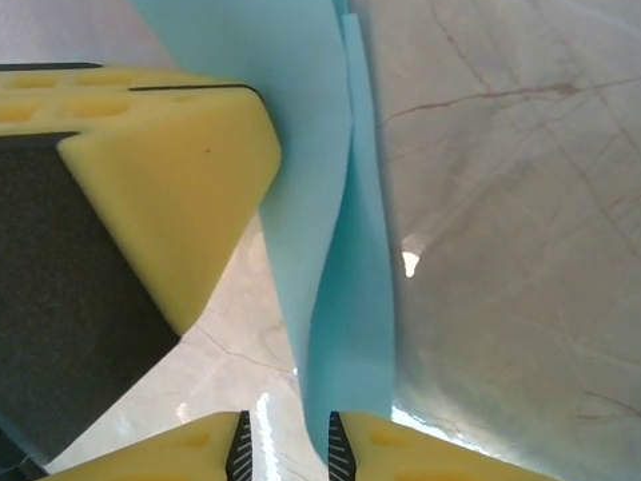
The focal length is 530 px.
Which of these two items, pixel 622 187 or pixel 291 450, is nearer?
pixel 622 187

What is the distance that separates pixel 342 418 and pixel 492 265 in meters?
0.03

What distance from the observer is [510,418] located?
9.1 centimetres

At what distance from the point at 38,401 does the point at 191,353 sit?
0.280 feet

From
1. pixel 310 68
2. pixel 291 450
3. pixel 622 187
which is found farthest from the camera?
pixel 291 450

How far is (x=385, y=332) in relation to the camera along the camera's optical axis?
100 mm

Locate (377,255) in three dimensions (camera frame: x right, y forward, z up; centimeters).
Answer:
(1.0, 9.5, -0.3)

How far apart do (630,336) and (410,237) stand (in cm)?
3.4

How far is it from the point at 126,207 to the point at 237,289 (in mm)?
63

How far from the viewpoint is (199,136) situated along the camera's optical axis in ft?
0.26

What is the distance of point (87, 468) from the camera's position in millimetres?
66

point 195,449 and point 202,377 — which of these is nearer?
point 195,449

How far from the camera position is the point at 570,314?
7.8cm

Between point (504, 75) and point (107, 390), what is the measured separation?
0.240 feet

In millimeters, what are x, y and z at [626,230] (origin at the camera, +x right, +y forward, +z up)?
(39, 69, 1)

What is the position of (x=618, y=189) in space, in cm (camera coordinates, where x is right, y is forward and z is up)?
(3.7, 6.8, 0.6)

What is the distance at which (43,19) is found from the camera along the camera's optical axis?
0.14 metres

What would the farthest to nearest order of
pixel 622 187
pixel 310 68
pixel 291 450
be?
1. pixel 291 450
2. pixel 310 68
3. pixel 622 187

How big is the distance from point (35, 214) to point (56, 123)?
1.4 cm

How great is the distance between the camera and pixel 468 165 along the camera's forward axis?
8.0 centimetres

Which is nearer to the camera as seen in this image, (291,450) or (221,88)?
(221,88)

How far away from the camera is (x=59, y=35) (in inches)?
5.53

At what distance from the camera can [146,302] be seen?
3.00 inches
